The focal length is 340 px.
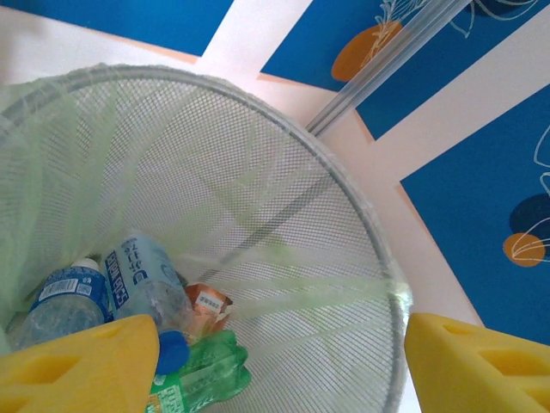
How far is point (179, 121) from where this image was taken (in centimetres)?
25.9

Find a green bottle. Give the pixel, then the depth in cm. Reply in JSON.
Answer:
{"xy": [202, 374], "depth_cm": 31.3}

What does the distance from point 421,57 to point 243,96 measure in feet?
1.90

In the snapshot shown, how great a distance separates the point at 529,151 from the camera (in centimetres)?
58.1

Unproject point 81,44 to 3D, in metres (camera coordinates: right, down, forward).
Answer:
(-0.249, -0.207, 0.429)

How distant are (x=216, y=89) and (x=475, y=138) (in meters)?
0.57

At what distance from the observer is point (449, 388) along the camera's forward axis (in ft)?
0.23

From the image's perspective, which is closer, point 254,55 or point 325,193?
point 325,193

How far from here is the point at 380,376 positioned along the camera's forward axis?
0.21 metres

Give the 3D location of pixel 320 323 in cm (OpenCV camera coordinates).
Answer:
(3.9, 10.3, 29.4)

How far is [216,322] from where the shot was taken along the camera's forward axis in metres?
0.36

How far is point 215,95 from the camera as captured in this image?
0.25 meters

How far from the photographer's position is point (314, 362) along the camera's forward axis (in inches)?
10.79

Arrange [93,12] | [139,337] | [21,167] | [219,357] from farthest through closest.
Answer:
[93,12], [219,357], [21,167], [139,337]

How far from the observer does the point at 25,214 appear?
0.614ft

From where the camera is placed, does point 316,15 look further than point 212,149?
Yes

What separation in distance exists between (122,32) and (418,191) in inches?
24.08

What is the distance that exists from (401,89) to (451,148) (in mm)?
167
